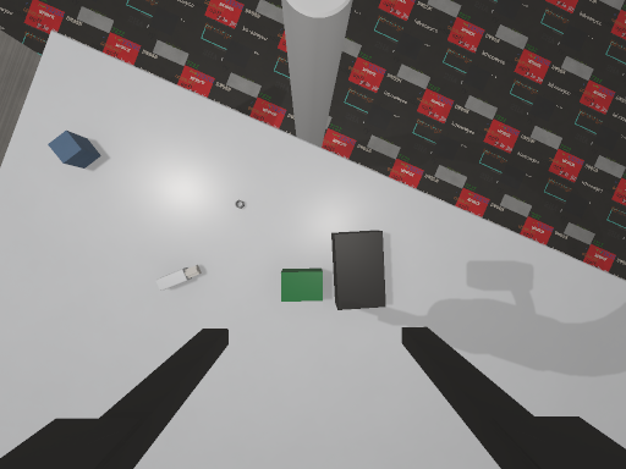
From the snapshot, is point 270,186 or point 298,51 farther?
point 298,51

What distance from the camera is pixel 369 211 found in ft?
1.024

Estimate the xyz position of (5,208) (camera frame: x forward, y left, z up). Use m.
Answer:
(0.298, 0.380, 0.032)

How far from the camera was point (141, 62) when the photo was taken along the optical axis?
3.329ft

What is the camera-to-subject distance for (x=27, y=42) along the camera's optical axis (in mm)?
997

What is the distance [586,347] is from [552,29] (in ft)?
4.752

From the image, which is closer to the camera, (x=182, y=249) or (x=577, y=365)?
(x=182, y=249)

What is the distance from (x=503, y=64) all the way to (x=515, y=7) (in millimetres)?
242

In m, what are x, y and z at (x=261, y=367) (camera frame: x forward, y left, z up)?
(0.317, 0.068, -0.174)

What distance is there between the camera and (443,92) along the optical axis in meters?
1.058

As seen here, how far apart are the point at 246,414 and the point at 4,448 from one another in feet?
1.029

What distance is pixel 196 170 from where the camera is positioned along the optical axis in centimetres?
30.3

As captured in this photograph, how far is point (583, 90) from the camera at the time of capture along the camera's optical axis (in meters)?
1.076

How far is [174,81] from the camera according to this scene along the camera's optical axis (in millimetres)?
1022

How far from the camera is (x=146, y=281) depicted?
1.009 ft

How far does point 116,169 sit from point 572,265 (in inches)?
23.83

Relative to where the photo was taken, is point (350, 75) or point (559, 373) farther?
point (350, 75)
